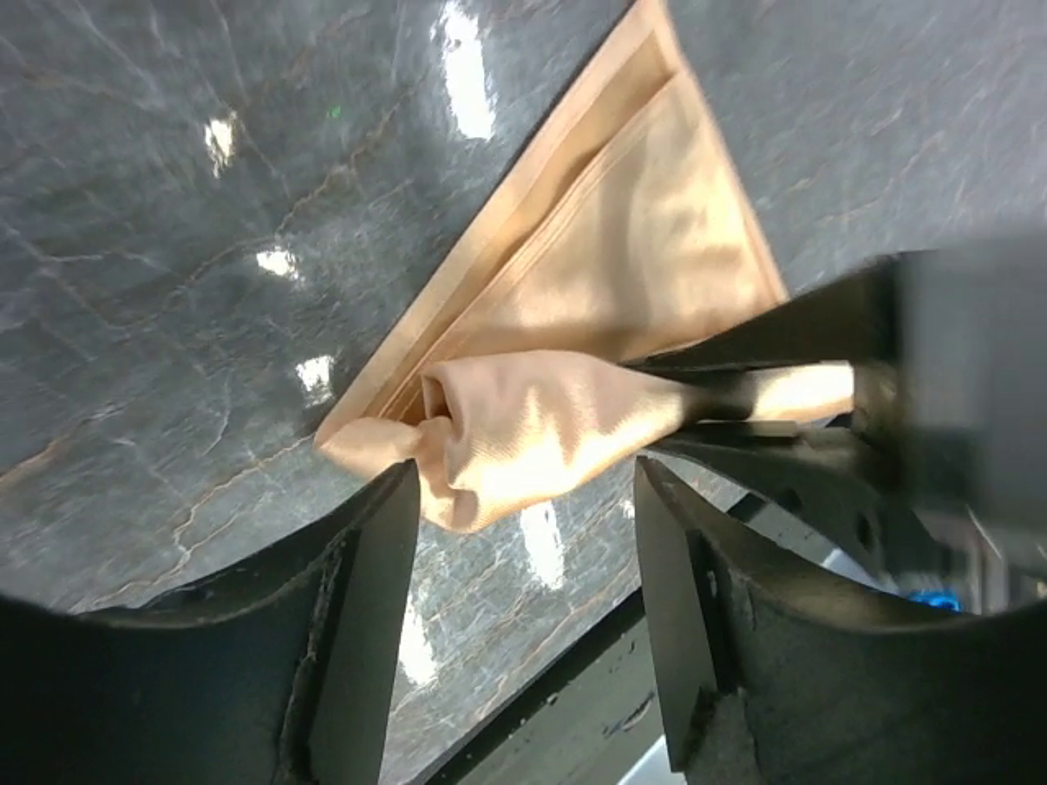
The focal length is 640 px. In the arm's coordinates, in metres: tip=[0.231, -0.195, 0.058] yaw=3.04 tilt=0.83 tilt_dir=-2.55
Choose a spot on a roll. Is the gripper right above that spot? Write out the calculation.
Roll: pixel (539, 426)
Spot straight below the gripper: (464, 438)
Gap right in the picture ≈ 0.021 m
Gap up in the picture ≈ -0.002 m
Picture right, in the arm's axes = (cos(yaw), sin(yaw)) = (cos(3.04), sin(3.04)) = (-0.995, 0.101)
Picture up, in the arm's axes = (-sin(yaw), cos(yaw)) = (-0.101, -0.995)
Move = gap right × picture right + gap up × picture up = 0.021 × (-0.995, 0.101) + (-0.002) × (-0.101, -0.995) = (-0.021, 0.004) m
Target = tip + move = (0.231, -0.195) + (-0.021, 0.004) = (0.210, -0.191) m
Distance to move = √((-0.021)² + 0.004²) = 0.021 m
Lined up (within 0.02 m)? 0.021 ≥ 0.02, so no
